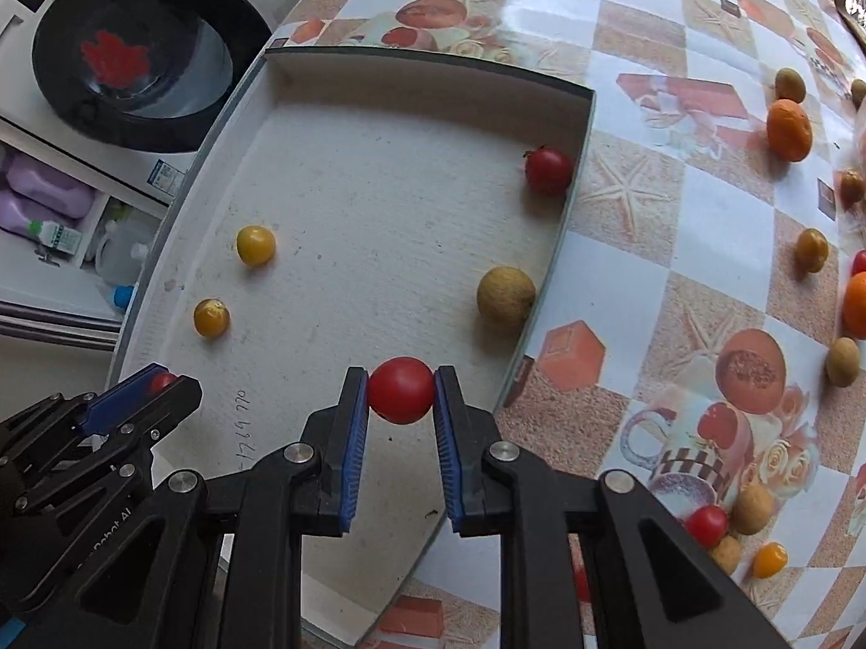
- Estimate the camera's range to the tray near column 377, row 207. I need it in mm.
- 196 millimeters
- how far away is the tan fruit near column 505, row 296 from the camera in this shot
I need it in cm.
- 14.6 centimeters
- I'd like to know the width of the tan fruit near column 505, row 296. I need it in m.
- 0.023 meters
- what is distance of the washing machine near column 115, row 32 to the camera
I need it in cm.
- 35.5 centimeters
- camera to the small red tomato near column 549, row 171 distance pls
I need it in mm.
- 158 millimeters
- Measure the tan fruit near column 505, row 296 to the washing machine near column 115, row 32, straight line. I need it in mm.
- 627 millimeters
